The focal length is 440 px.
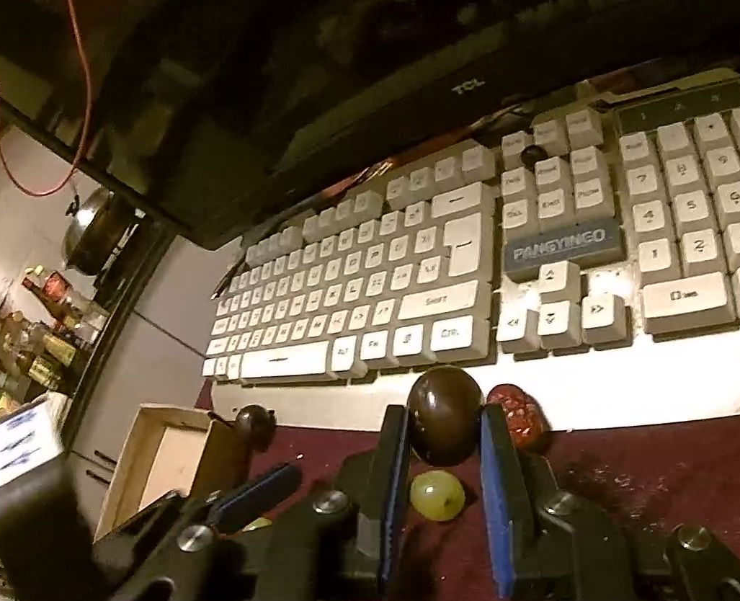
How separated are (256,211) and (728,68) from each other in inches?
14.47

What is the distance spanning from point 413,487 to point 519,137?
0.176 meters

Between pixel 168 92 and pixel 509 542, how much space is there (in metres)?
0.329

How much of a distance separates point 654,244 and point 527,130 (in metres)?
0.116

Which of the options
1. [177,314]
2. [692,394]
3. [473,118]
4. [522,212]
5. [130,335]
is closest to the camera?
[692,394]

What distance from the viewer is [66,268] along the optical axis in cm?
109.6

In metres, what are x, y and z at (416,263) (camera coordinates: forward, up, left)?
(0.233, 0.020, -0.025)

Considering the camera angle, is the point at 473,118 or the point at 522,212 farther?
the point at 473,118

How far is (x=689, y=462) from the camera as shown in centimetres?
11.3

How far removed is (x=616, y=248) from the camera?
158mm

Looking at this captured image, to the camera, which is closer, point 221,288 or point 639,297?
point 639,297

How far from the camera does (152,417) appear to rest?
0.418m

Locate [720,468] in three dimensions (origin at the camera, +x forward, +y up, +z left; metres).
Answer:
(0.103, -0.056, -0.112)

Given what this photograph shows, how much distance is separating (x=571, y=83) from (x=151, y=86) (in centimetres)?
27.8

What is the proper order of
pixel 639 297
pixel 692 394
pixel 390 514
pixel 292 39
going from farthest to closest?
1. pixel 292 39
2. pixel 639 297
3. pixel 692 394
4. pixel 390 514

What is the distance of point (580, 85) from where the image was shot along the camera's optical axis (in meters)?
0.205

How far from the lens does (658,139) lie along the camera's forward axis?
0.505 ft

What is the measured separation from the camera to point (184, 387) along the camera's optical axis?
104.7cm

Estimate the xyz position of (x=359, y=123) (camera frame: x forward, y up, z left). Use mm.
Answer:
(267, 112, 9)

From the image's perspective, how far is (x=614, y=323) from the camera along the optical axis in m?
0.142

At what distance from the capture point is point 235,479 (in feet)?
0.933

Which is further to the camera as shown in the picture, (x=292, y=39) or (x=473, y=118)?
(x=473, y=118)

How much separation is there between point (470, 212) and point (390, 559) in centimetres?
18.3
